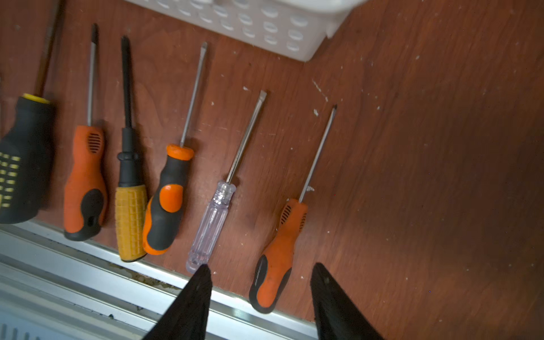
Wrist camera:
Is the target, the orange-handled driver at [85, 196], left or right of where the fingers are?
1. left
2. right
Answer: 1
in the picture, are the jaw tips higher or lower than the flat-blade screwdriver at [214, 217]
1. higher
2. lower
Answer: 2
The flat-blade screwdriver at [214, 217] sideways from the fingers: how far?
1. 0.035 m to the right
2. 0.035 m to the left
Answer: 2
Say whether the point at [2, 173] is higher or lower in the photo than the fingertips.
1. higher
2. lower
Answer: 1
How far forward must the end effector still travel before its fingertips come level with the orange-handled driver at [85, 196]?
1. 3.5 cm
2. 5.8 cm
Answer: 2
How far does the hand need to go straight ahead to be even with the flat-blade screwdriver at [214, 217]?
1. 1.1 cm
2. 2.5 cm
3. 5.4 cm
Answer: 3
